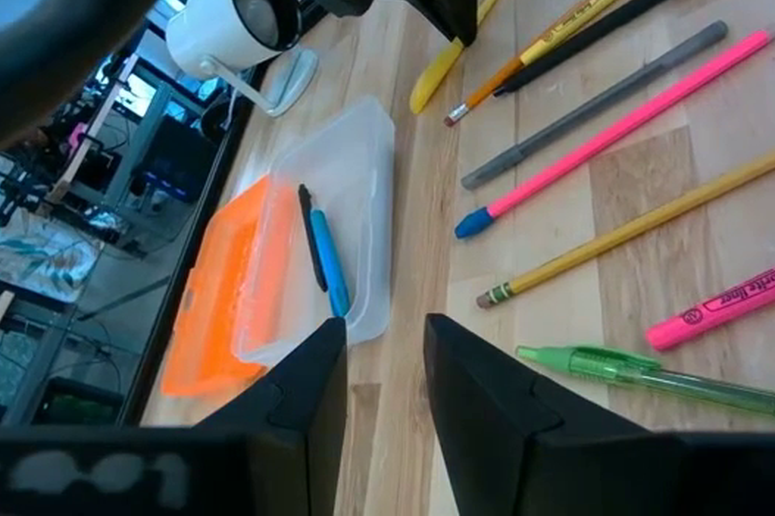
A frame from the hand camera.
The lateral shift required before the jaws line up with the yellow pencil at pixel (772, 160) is 0.161 metres to the right.
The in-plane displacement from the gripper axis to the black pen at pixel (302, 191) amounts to 0.053 metres to the left and 0.042 metres down.
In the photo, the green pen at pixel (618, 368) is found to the right of the gripper.
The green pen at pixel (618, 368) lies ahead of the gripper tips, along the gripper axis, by 0.071 metres.
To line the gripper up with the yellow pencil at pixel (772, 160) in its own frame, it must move 0.027 metres up.
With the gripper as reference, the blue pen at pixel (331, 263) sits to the left.
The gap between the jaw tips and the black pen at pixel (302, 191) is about 0.359 metres.
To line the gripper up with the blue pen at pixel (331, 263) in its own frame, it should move 0.022 metres to the left and 0.074 metres down.
